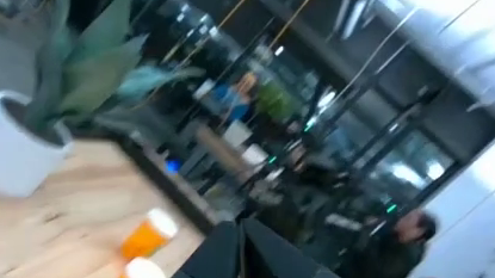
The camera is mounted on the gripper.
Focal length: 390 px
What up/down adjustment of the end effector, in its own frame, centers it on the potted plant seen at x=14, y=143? For the arm to point straight at the potted plant seen at x=14, y=143, its up/down shift in the gripper's frame is 0.053m down.
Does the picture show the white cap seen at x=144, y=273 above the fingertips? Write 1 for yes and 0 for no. 0.
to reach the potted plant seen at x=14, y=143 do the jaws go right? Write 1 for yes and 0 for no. 0
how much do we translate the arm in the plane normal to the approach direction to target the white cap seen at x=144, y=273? Move 0.065m left and 0.166m down to align with the white cap seen at x=144, y=273.
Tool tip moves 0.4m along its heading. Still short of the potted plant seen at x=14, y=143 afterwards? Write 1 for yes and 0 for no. 0
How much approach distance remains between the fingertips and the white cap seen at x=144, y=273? Around 0.219m to go.
